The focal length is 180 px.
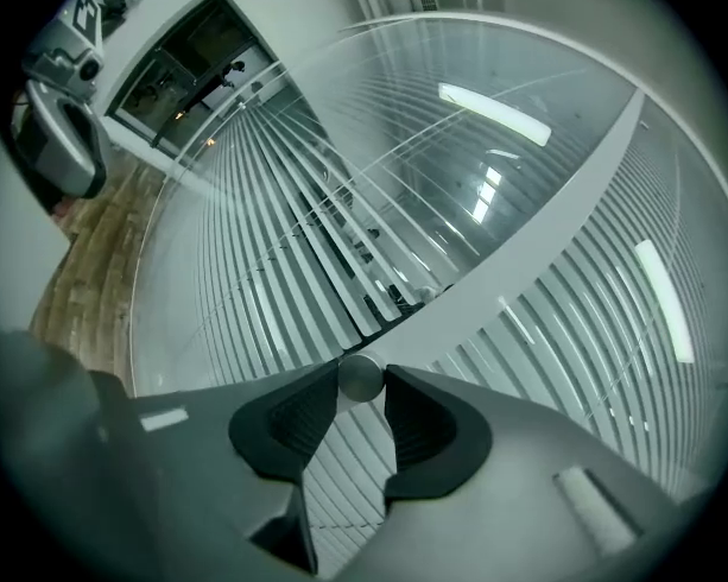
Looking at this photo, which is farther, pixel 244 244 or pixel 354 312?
pixel 244 244

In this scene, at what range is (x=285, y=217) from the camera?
8.58 inches

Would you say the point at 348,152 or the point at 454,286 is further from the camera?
the point at 348,152

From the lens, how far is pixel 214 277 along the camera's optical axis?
250 millimetres

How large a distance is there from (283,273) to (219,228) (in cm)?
20.9

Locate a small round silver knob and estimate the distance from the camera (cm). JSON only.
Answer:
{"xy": [361, 377], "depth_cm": 10.5}

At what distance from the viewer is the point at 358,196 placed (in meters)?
0.182

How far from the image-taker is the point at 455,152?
153 mm

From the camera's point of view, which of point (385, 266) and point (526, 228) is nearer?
point (526, 228)

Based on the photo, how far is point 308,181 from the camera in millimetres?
216

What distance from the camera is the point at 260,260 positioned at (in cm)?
21.9

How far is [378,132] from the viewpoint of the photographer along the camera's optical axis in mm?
195

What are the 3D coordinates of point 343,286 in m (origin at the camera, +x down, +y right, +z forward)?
(-0.004, -0.019, 0.169)

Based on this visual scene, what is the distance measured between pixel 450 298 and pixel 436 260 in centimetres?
5.0

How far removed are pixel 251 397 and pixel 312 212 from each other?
0.202 metres

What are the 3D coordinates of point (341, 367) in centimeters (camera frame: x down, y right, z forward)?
(4.8, -1.4, 10.7)

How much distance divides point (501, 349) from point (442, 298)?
0.065 metres

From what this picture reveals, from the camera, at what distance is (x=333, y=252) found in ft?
0.595
